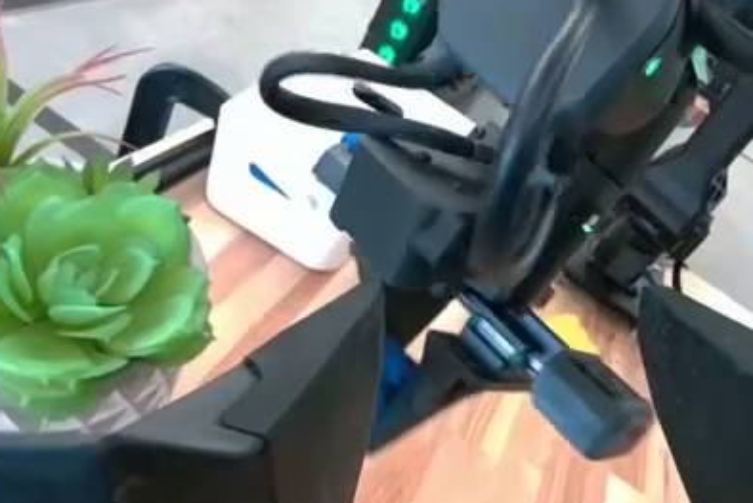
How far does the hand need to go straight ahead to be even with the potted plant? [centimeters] The axial distance from the jaws to the potted plant is 9.0cm.
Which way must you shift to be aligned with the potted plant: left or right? To reach the potted plant, the hand has to go left.
